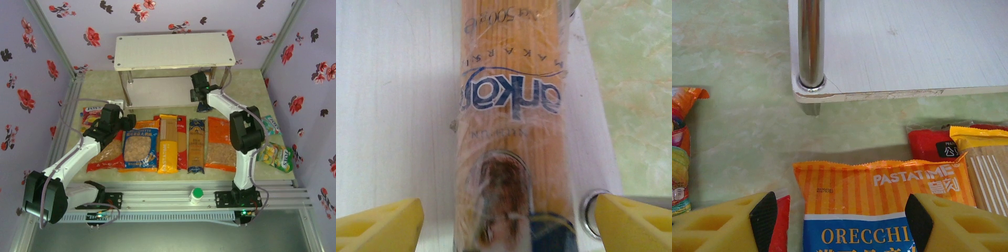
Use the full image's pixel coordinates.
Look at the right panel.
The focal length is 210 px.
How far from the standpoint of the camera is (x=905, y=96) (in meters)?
0.240

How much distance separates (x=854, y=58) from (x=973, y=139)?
0.534 feet

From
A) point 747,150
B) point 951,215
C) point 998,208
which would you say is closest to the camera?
point 951,215

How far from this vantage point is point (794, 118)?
0.881 feet

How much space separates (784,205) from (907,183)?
4.92 inches

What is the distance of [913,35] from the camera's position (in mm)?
267

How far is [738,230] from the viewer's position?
0.206 feet

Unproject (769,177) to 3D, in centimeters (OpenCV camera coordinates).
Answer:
(-8.1, 5.9, 23.4)

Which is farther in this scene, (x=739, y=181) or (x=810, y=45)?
(x=739, y=181)

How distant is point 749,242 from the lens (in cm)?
6.9

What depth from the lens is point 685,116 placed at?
23.0cm

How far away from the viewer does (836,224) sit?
0.181 metres

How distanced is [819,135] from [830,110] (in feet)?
0.128

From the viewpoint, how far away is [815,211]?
0.618 feet

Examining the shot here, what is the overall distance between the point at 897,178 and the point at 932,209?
14.5 centimetres

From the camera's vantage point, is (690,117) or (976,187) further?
(690,117)

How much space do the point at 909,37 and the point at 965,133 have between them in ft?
0.449

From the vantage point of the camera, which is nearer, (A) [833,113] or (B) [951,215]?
(B) [951,215]

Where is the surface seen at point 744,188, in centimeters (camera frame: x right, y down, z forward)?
(-10.5, 6.9, 22.6)

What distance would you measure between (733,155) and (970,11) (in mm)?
383

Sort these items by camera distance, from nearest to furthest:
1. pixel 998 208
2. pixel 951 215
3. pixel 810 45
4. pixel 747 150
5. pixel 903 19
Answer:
pixel 951 215 < pixel 810 45 < pixel 998 208 < pixel 747 150 < pixel 903 19

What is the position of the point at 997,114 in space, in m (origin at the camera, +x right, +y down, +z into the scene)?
(0.241, -0.017, 0.313)

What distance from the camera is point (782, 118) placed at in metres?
0.266
